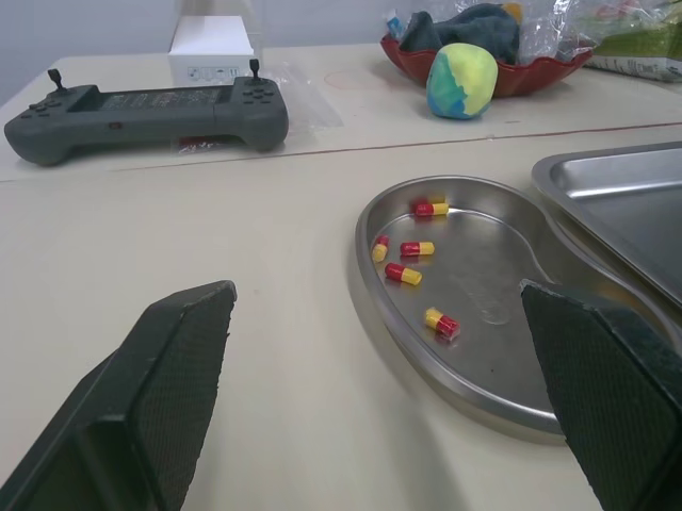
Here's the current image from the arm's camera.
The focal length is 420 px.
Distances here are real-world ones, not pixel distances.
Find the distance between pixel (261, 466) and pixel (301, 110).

37.0 cm.

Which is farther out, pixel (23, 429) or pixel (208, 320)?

Pixel (23, 429).

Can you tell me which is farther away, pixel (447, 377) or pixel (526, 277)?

Pixel (526, 277).

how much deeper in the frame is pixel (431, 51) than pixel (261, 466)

30.6 cm.

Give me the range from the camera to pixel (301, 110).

43.4 cm.

